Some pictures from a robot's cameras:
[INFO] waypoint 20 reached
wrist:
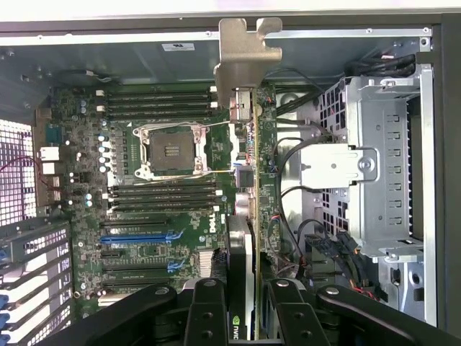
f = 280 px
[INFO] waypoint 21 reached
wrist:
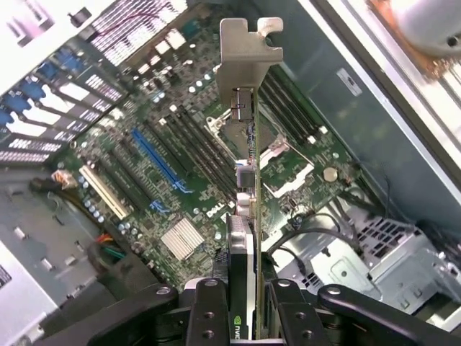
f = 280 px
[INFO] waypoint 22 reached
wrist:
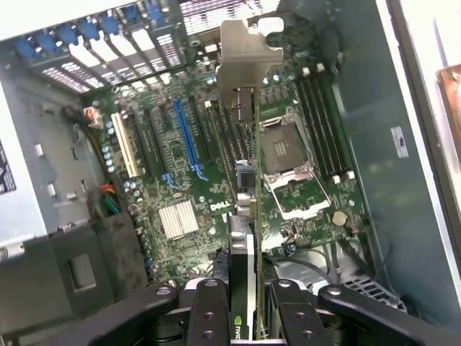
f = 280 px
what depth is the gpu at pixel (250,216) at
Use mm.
I'd estimate 150 millimeters.

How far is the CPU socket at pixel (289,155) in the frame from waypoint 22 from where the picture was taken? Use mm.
384 millimeters from the camera.

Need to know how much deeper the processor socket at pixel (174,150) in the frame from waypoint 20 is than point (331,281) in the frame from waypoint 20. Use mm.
It's 61 millimeters deeper.

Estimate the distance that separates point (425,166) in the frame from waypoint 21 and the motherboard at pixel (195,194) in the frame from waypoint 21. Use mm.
Close to 261 millimeters.

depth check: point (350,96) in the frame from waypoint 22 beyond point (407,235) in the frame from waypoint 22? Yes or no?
Yes

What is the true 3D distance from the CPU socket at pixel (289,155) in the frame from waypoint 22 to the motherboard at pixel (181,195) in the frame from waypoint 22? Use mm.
156 millimeters

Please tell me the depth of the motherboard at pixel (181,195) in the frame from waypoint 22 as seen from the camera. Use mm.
The camera is 384 millimeters from the motherboard at pixel (181,195) in the frame from waypoint 22.

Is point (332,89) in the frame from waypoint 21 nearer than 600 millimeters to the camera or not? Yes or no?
Yes

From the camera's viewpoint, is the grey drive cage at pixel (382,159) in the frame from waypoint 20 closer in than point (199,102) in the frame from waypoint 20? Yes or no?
Yes

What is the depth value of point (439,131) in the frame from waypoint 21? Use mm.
Somewhere near 421 millimeters.

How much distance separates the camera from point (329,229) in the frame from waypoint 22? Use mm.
The camera is 391 millimeters from point (329,229) in the frame from waypoint 22.

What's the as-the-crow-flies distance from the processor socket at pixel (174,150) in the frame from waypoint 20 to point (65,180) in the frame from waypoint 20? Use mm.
Looks like 151 millimeters.

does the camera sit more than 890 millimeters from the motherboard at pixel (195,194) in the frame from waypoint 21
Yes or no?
No

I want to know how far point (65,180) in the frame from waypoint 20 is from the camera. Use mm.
That's 379 millimeters.

